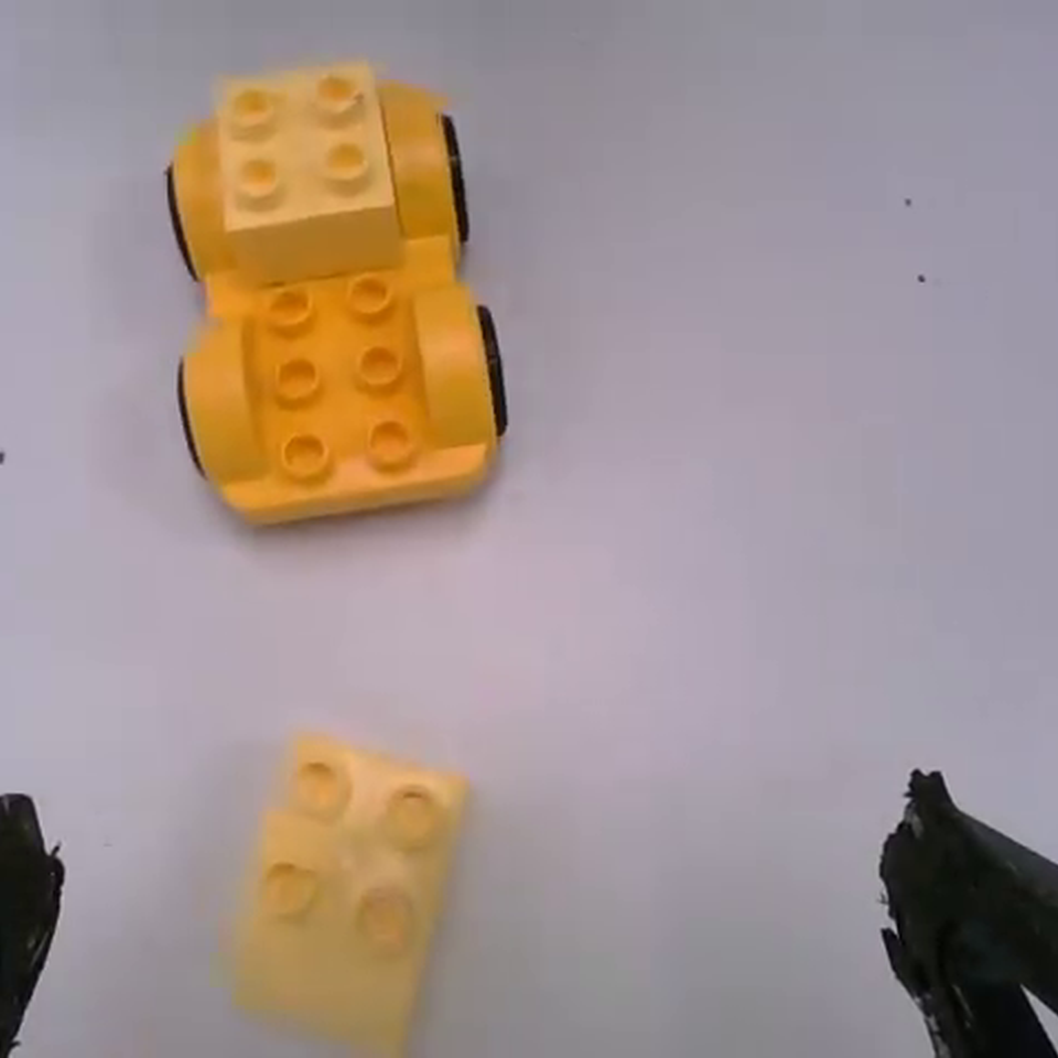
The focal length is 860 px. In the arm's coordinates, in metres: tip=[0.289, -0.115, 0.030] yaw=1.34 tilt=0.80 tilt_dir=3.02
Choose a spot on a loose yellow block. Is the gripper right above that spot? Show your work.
Loose yellow block: pixel (340, 902)
Spot straight below the gripper: (502, 844)
Offset right in the picture ≈ -0.025 m
Offset up in the picture ≈ -0.009 m
Picture right, in the arm's axes = (cos(yaw), sin(yaw)) = (cos(1.34), sin(1.34)) = (0.229, 0.973)
Picture up, in the arm's axes = (-sin(yaw), cos(yaw)) = (-0.973, 0.229)
Move = offset right × picture right + offset up × picture up = -0.025 × (0.229, 0.973) + (-0.009) × (-0.973, 0.229) = (0.003, -0.026) m
Goal = tip + move = (0.289, -0.115) + (0.003, -0.026) = (0.292, -0.141) m
Length of the move = √(0.003² + (-0.026)²) = 0.026 m
Lined up (within 0.02 m)? 0.026 ≥ 0.02, so no
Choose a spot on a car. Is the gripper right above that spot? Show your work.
Car: pixel (452, 360)
Spot straight below the gripper: (502, 844)
Offset right in the picture ≈ -0.005 m
Offset up in the picture ≈ 0.082 m
Picture right, in the arm's axes = (cos(yaw), sin(yaw)) = (cos(1.34), sin(1.34)) = (0.229, 0.973)
Picture up, in the arm's axes = (-sin(yaw), cos(yaw)) = (-0.973, 0.229)
Move = offset right × picture right + offset up × picture up = -0.005 × (0.229, 0.973) + 0.082 × (-0.973, 0.229) = (-0.081, 0.014) m
Goal = tip + move = (0.289, -0.115) + (-0.081, 0.014) = (0.208, -0.101) m
Length of the move = √((-0.081)² + 0.014²) = 0.082 m
Lined up (within 0.02 m)? 0.082 ≥ 0.02, so no
